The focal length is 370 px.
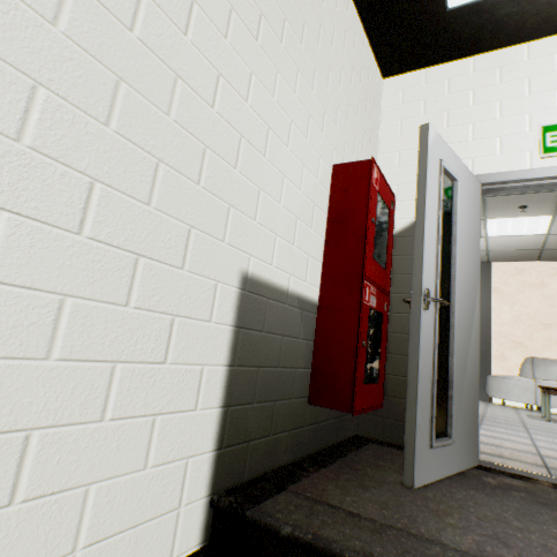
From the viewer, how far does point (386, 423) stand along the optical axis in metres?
2.96

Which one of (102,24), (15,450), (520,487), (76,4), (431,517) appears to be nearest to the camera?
(15,450)

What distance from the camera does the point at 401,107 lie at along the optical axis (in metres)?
3.47

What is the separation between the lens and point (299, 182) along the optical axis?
212 centimetres

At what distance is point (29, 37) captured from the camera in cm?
87

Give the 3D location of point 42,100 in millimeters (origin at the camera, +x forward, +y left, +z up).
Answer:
(905, 596, 449)

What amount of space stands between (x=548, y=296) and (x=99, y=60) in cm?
995

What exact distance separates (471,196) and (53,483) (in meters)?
2.93

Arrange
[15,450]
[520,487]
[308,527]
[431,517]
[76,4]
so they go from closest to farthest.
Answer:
[15,450]
[76,4]
[308,527]
[431,517]
[520,487]

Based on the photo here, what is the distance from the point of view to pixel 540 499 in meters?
2.03

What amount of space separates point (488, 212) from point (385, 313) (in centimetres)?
477

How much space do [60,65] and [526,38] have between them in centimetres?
364

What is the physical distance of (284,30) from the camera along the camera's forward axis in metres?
1.94

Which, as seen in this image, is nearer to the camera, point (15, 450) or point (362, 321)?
point (15, 450)

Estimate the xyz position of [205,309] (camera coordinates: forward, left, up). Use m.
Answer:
(1.46, 0.29, -0.12)

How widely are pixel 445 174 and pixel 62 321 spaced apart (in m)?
2.41

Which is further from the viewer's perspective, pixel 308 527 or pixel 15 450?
pixel 308 527

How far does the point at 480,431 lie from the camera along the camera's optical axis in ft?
13.4

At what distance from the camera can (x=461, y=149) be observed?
10.2ft

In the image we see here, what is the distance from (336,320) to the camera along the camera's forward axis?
2.29 m

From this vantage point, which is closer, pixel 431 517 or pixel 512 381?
pixel 431 517

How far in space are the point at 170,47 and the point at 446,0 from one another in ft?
8.32

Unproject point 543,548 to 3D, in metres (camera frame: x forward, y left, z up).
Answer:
(1.46, -1.01, -1.02)
